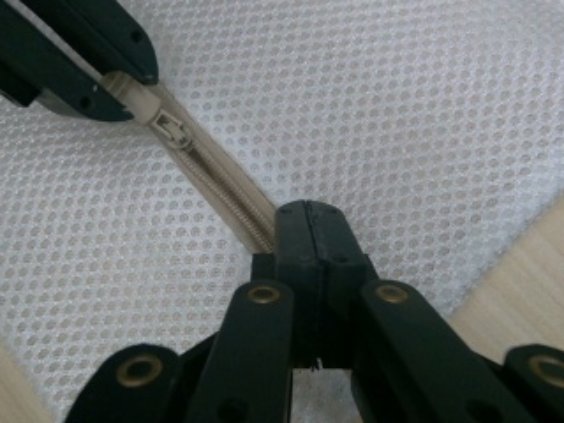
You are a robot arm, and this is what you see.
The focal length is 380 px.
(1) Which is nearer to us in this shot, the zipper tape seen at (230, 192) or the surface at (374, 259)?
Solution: surface at (374, 259)
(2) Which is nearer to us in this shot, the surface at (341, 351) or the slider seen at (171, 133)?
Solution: surface at (341, 351)
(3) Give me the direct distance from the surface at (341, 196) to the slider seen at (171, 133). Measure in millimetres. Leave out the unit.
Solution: 56
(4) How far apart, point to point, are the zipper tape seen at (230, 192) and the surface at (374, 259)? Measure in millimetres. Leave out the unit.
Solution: 48
